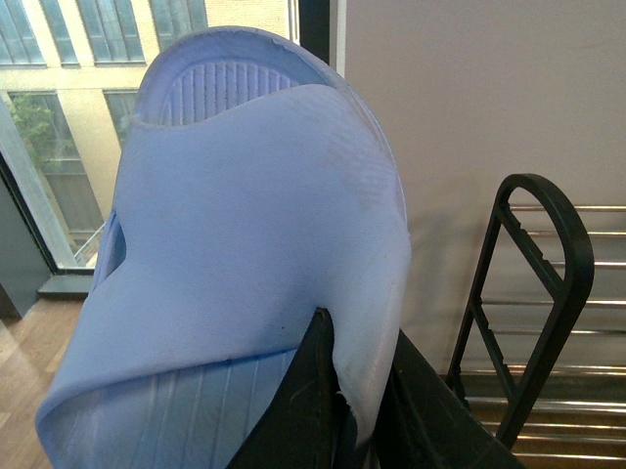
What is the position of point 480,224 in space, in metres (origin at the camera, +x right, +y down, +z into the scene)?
(0.212, -0.019, 0.488)

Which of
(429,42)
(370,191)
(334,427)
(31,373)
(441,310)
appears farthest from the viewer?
(31,373)

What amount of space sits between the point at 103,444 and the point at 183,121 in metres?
0.105

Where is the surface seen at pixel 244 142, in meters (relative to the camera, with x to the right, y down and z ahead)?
(-0.019, -0.028, 0.110)

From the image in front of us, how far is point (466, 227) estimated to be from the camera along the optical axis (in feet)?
1.615

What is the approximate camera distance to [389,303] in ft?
0.242

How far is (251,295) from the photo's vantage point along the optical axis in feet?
0.343

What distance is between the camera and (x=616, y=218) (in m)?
0.468

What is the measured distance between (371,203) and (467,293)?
0.508m

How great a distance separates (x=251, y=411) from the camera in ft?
0.347

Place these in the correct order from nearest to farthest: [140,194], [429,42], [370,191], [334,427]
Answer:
[334,427], [370,191], [140,194], [429,42]

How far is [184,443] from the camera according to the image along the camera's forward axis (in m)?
0.107

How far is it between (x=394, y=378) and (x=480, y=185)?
0.443m

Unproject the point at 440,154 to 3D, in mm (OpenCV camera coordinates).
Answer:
(147, -97, 445)

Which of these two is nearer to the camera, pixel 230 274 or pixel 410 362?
pixel 410 362

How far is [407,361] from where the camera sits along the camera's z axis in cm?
7.1

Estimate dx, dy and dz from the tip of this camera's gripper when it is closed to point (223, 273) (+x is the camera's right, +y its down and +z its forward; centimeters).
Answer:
(-3.3, -1.2, 0.5)

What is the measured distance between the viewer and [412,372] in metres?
0.069

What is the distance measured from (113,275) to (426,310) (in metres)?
0.516

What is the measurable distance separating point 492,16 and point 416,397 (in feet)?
1.370

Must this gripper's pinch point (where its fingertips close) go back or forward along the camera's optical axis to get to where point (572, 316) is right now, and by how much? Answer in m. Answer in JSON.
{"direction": "forward", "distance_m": 0.210}

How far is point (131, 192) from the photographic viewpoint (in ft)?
0.400

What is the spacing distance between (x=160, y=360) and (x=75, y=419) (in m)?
0.030

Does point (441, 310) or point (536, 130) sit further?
point (441, 310)

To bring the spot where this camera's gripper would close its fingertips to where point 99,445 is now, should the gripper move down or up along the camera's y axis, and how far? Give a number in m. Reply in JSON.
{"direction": "down", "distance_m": 0.035}

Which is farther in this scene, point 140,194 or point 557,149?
point 557,149

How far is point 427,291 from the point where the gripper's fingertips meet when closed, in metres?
0.480
